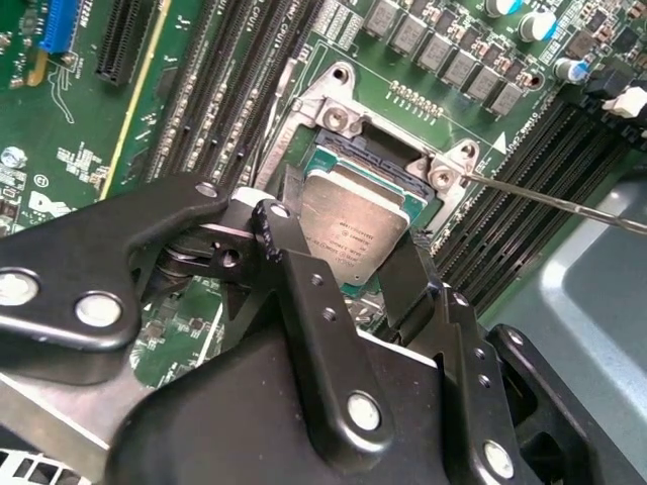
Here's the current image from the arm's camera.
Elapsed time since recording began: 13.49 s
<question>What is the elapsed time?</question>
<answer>13.49 s</answer>
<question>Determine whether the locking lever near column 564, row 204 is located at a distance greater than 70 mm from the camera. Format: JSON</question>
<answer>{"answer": true}</answer>
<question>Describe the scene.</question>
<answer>A black robotic gripper with several jointed fingers reaches over a circuit board. Its fingers are around a square processor with a silver metal lid at an open socket. Long dark memory slots lie on both sides of the socket, and a smooth grey surface is at the right.</answer>
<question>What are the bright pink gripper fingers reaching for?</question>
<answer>The fingers are black; they're reaching for a processor.</answer>
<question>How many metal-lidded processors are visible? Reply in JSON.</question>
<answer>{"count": 1}</answer>
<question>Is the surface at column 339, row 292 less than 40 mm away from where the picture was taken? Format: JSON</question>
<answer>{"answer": false}</answer>
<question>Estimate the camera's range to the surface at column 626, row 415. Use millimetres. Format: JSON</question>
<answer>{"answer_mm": 125}</answer>
